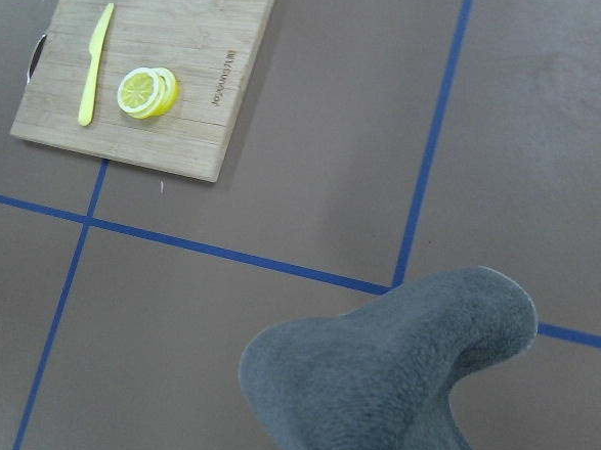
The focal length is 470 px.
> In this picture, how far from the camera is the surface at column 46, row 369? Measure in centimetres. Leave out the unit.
57.4
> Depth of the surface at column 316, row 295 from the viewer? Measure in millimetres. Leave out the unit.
479
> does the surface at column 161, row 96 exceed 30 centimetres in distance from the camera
Yep
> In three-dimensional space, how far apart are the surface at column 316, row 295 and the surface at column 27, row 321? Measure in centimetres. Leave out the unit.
38.3
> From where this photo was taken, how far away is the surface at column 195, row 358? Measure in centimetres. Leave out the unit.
51.1
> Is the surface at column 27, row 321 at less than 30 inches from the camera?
Yep
